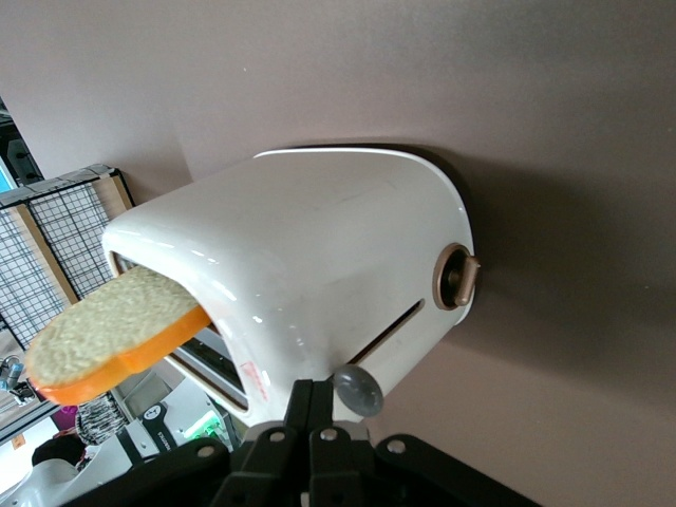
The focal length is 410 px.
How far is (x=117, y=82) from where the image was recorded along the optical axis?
0.546 m

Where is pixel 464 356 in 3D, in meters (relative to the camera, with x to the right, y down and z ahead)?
(0.097, 0.081, 0.324)

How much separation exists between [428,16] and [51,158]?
1.127m

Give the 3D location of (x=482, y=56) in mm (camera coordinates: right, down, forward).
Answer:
(74, -105, 215)

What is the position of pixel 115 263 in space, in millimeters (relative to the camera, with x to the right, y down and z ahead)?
(-165, 7, 293)

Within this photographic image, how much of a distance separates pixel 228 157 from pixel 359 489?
40.4 centimetres

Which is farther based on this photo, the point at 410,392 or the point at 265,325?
the point at 410,392

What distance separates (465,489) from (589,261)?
183 millimetres

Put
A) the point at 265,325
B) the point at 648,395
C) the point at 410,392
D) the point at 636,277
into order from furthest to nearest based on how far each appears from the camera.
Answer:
the point at 410,392, the point at 648,395, the point at 636,277, the point at 265,325

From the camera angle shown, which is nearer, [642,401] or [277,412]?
[277,412]

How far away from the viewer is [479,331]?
0.990 feet

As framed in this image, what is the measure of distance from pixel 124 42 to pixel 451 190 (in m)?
0.461

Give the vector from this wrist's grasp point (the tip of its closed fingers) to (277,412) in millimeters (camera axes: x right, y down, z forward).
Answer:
(-21, 20, 34)

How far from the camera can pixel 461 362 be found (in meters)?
0.329

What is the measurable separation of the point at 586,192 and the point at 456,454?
0.288 meters

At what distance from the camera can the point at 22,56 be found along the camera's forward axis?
0.798 m

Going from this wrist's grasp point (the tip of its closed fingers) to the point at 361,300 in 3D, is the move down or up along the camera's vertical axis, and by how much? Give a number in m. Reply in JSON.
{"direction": "up", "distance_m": 0.032}

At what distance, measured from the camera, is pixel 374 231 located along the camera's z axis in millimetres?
203

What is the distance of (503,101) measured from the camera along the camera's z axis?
21.8 cm

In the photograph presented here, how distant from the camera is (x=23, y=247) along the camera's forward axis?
2.415ft

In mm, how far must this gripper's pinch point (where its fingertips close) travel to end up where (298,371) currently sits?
21

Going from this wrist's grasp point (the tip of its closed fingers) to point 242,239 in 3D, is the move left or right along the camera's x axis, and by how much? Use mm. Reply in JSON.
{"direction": "left", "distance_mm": 36}

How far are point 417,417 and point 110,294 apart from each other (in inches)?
11.90

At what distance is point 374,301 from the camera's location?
0.636 ft

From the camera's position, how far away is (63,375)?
0.200 m

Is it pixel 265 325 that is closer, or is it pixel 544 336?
pixel 265 325

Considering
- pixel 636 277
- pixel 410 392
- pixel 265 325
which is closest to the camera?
pixel 265 325
